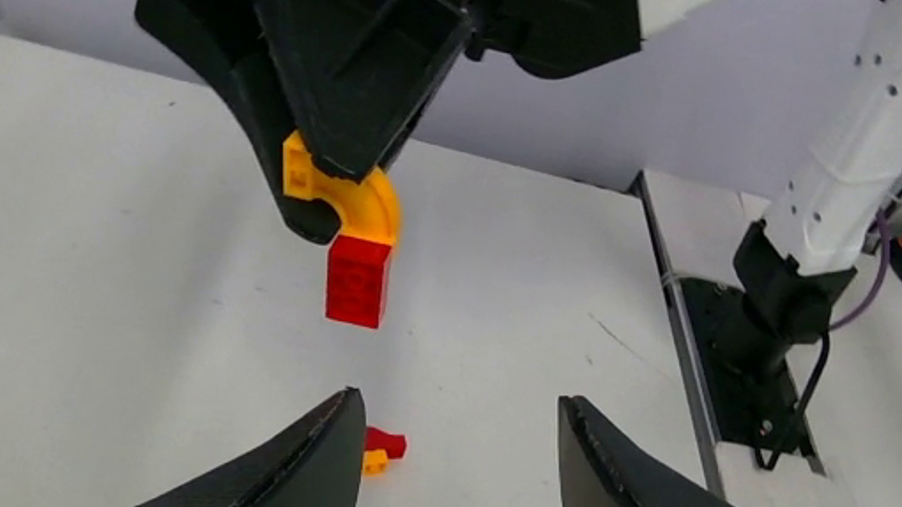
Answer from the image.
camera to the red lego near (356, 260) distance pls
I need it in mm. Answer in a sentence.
Measured from the camera, the red lego near (356, 260) is 189 millimetres away.
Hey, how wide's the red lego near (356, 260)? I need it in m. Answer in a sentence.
The width of the red lego near (356, 260) is 0.016 metres.
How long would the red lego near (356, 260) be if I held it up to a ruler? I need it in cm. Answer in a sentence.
End to end, the red lego near (356, 260) spans about 2.5 centimetres.
